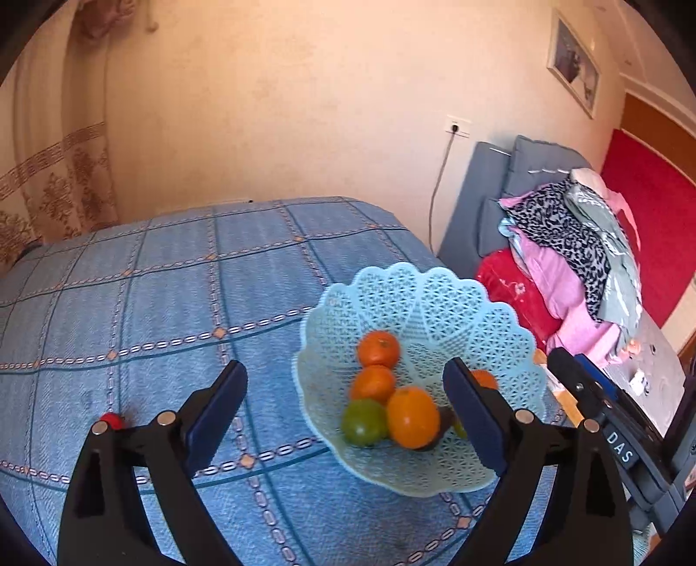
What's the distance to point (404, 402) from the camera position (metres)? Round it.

around 0.15 m

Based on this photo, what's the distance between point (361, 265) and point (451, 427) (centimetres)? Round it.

around 22 cm

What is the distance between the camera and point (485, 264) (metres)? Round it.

around 1.29 m

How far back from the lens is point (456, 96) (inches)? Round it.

around 38 in

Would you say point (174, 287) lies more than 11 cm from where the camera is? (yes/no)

yes

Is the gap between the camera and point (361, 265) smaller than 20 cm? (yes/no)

no

